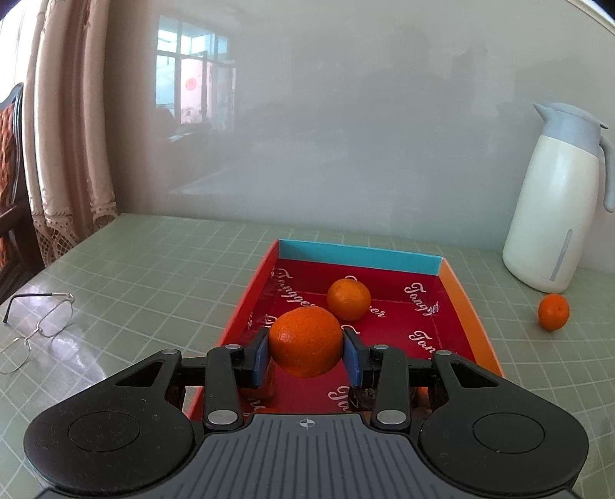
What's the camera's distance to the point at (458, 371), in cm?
About 8.3 cm.

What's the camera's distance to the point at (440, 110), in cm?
About 34.6 cm.

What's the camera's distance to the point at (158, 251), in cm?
About 35.7 cm.

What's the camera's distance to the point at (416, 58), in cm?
About 31.6 cm.

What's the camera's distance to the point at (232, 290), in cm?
About 29.4 cm.

